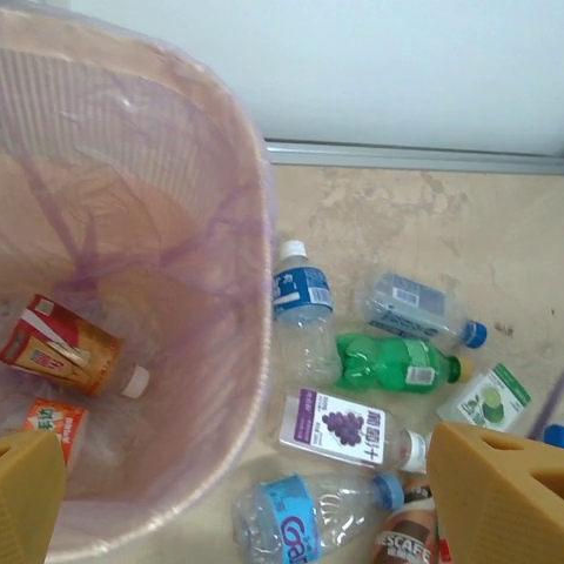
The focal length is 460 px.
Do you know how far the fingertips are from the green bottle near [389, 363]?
16.5 in
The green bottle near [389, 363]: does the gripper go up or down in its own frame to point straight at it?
down
